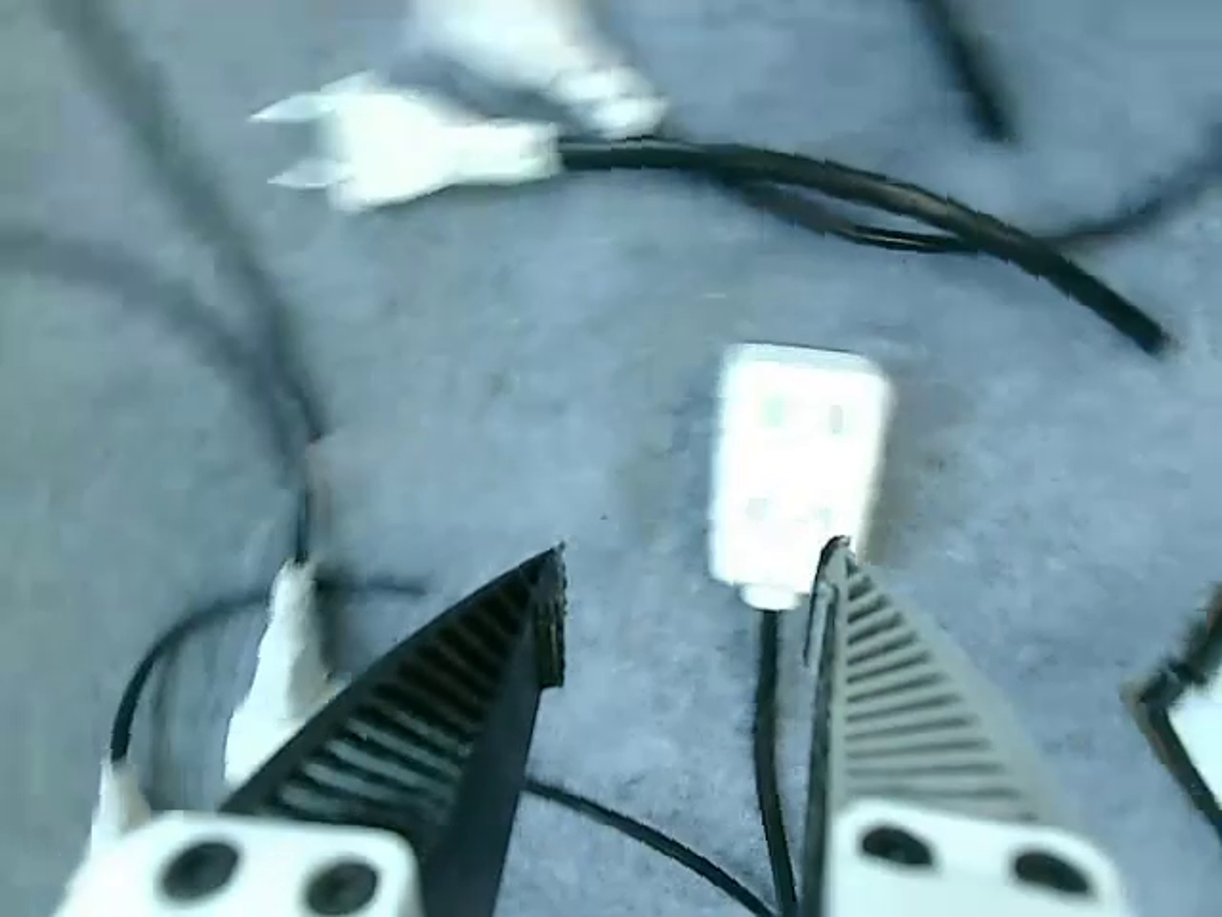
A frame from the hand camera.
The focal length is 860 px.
The z-distance from the camera to the lone socket is 17.0 cm.
Edge to edge, the lone socket spans 3.3 cm.
From where the picture was taken, the plug is about 16.3 cm away.
